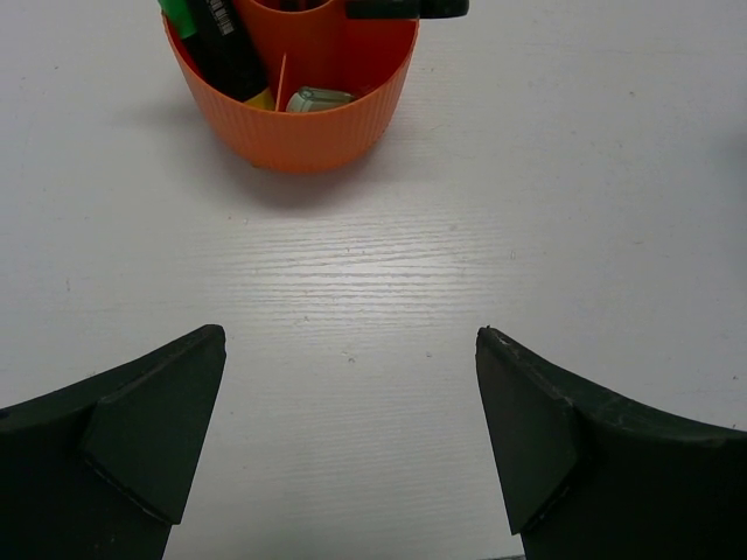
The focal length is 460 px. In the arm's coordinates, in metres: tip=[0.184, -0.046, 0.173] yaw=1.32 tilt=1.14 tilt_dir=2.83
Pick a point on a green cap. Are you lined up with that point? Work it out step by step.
Green cap: pixel (180, 23)
Spot straight below the gripper: (328, 370)
Offset right in the image ≈ -0.090 m
Offset up in the image ≈ 0.185 m
Image right, in the arm's axes = (cos(yaw), sin(yaw)) = (cos(1.32), sin(1.32)) = (0.248, 0.969)
Image up, in the arm's axes = (-sin(yaw), cos(yaw)) = (-0.969, 0.248)
Move = offset right × image right + offset up × image up = -0.090 × (0.248, 0.969) + 0.185 × (-0.969, 0.248) = (-0.202, -0.041) m
New position = tip + move = (0.184, -0.046) + (-0.202, -0.041) = (-0.018, -0.087) m
Length of the move = √((-0.202)² + (-0.041)²) = 0.206 m
Lined up (within 0.02 m)? 0.206 ≥ 0.02, so no
